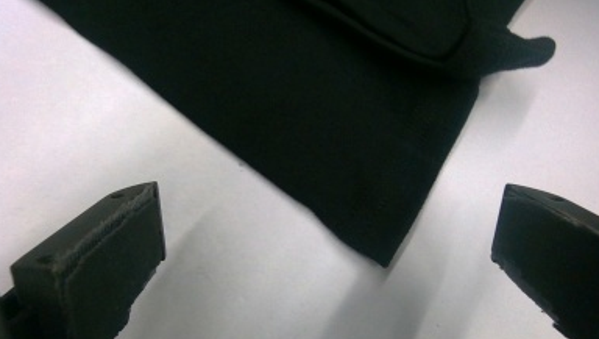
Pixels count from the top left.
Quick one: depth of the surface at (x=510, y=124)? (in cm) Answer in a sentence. From where the picture was taken, the surface at (x=510, y=124) is about 15.3 centimetres away.
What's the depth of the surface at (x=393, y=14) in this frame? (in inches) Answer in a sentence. The surface at (x=393, y=14) has a depth from the camera of 6.5 inches.
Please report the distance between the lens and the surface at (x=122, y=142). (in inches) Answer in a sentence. The distance from the camera to the surface at (x=122, y=142) is 4.6 inches.
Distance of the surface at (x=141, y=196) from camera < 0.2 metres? yes
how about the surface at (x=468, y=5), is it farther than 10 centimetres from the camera yes
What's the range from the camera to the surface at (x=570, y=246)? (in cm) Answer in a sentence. The camera sees the surface at (x=570, y=246) at a depth of 6.7 centimetres.
